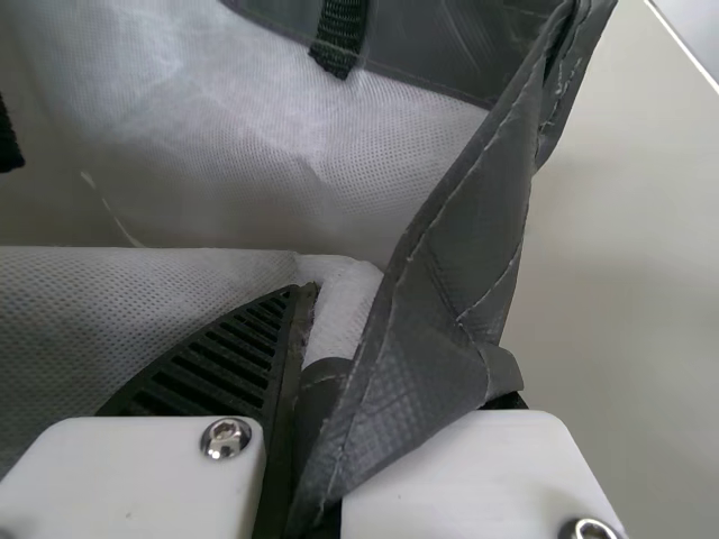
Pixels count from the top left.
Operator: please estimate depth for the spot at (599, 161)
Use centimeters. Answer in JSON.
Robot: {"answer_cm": 29.3}
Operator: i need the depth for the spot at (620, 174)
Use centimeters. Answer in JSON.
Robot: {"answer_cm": 28.9}
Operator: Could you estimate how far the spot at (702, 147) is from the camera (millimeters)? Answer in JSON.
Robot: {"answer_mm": 310}
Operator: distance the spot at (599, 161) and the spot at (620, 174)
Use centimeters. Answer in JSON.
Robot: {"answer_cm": 1.6}
